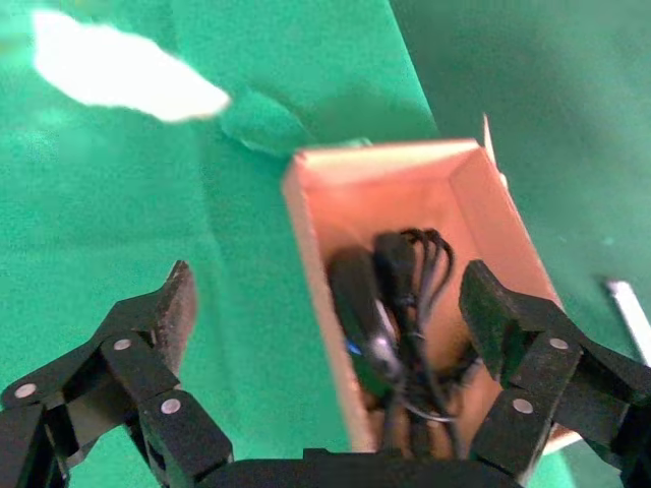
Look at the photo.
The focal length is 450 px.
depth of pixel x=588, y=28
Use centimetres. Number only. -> 194
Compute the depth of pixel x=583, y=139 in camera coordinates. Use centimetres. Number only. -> 167
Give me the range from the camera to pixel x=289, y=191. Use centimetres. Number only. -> 34
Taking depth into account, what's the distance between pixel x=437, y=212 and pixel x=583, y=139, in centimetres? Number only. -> 155
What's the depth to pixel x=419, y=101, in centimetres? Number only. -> 47
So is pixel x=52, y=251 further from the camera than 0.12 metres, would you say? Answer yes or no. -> yes
